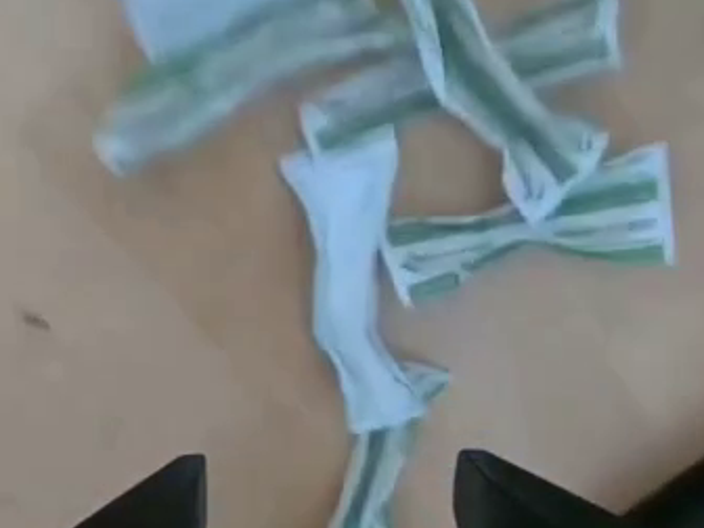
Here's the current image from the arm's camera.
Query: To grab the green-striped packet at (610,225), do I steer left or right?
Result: Right.
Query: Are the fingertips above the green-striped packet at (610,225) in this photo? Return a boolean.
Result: False.
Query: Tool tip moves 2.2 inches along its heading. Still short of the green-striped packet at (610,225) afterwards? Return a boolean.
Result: True
